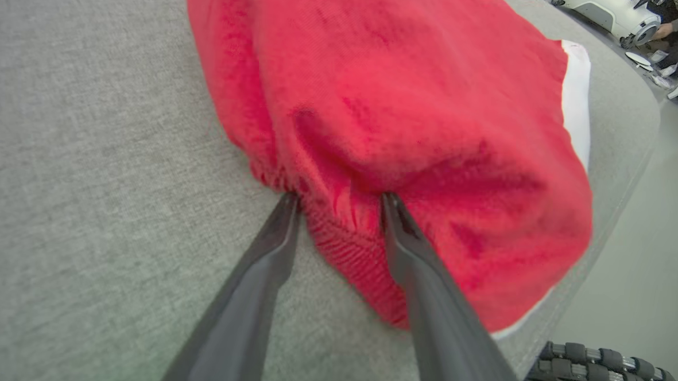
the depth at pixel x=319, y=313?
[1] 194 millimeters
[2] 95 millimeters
2
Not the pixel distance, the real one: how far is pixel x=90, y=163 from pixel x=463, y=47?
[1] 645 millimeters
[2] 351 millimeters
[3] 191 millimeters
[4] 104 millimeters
3
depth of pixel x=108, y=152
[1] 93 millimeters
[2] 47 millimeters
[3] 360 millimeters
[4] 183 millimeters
1
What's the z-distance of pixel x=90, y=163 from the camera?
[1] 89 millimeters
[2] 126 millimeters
1
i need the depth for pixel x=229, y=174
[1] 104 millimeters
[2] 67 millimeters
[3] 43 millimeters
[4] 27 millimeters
1
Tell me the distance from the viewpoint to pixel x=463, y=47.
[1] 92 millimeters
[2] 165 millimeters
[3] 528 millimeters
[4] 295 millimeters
2
